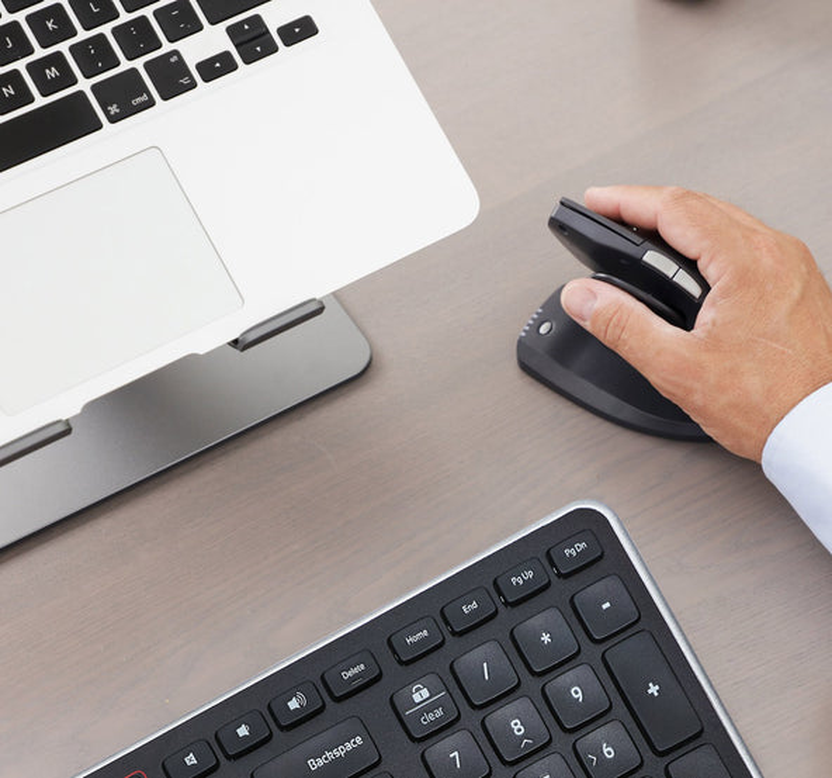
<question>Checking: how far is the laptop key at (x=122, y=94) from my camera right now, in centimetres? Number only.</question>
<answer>50.3</answer>
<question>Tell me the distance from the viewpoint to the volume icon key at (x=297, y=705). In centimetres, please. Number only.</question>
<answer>49.1</answer>
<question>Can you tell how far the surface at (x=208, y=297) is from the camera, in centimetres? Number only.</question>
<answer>50.7</answer>
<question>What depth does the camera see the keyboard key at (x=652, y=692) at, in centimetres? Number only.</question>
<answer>49.0</answer>
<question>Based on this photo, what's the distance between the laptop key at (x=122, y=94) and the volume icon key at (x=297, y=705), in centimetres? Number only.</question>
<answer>19.8</answer>
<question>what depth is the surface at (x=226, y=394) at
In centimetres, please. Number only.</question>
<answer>55.5</answer>
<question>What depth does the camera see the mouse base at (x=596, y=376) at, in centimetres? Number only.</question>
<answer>55.2</answer>
